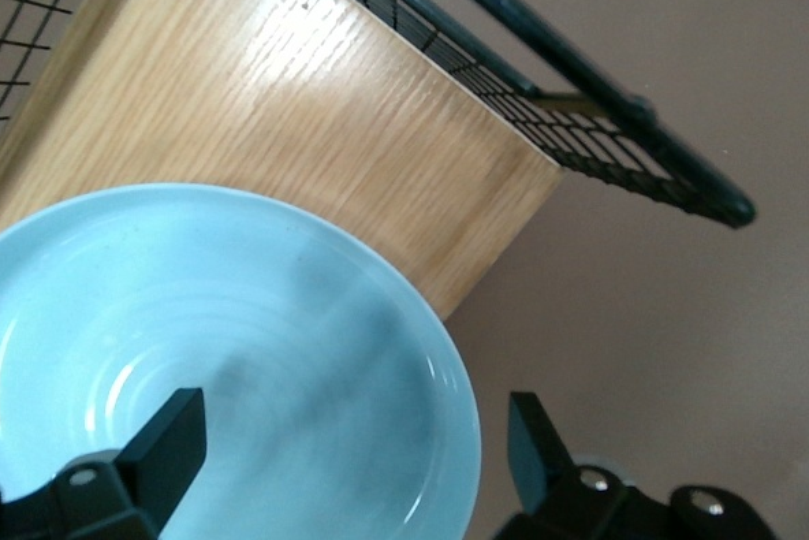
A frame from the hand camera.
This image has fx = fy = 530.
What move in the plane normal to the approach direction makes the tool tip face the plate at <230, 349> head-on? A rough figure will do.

Left: 2 inches; up: 0 inches.

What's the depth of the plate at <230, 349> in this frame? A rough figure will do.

7 inches.

